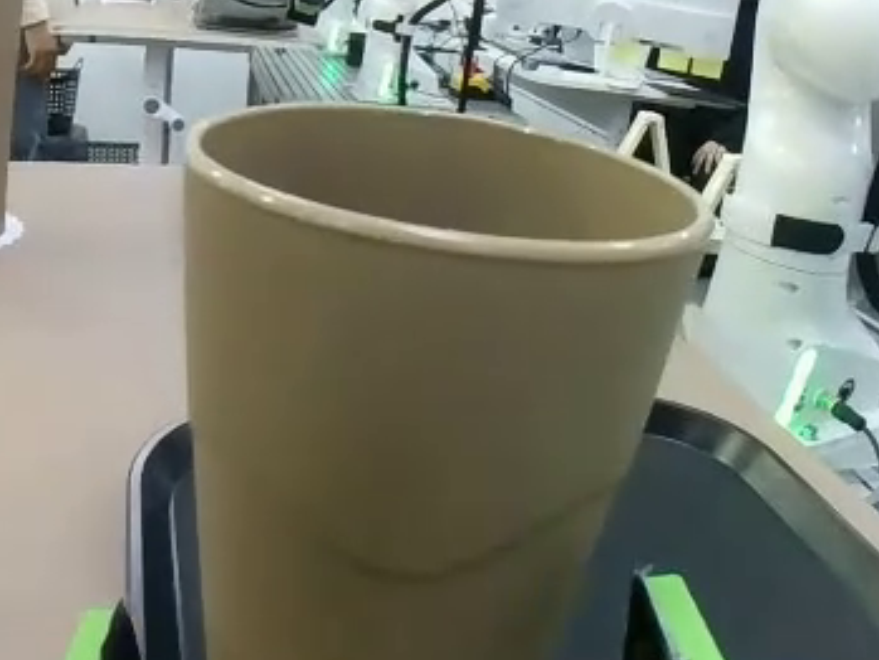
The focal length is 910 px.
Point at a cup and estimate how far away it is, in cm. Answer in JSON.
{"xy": [419, 497], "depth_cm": 12.4}
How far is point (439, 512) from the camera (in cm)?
12.5
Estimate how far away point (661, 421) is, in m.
0.393
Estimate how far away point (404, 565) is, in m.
0.130
